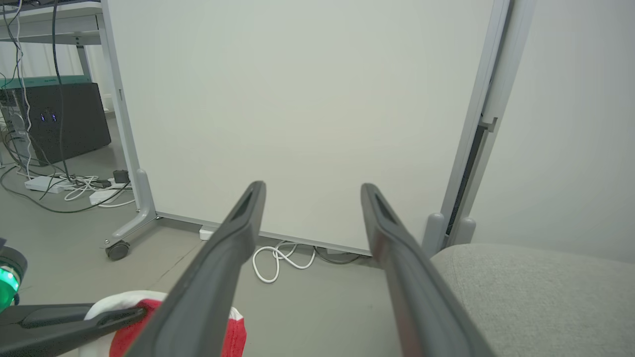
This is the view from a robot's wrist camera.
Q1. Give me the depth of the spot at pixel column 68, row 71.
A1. 169.4 cm from the camera.

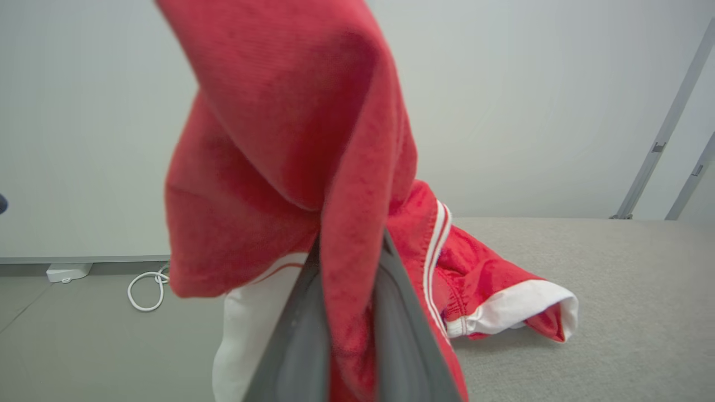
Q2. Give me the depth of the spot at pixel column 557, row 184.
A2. 89.3 cm from the camera.

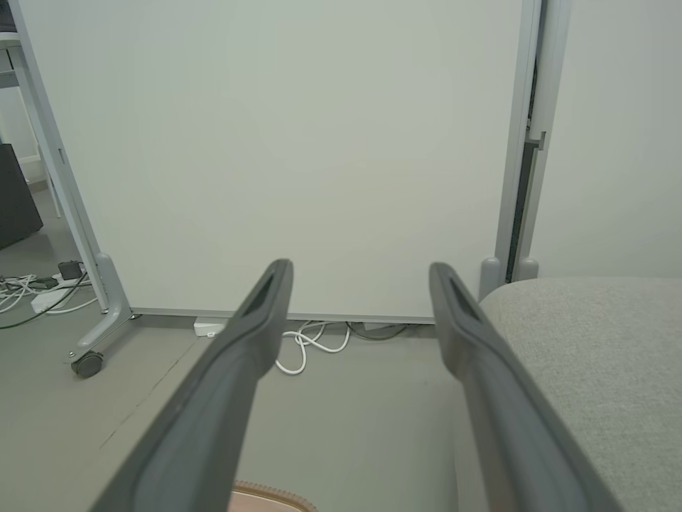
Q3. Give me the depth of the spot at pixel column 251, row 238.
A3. 81.9 cm from the camera.

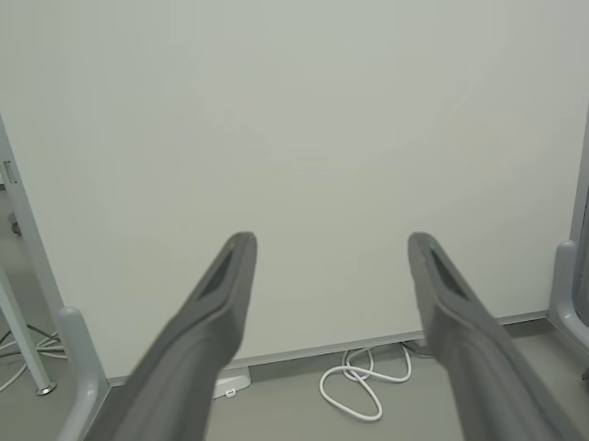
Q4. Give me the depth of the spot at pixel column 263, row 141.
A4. 65.1 cm from the camera.

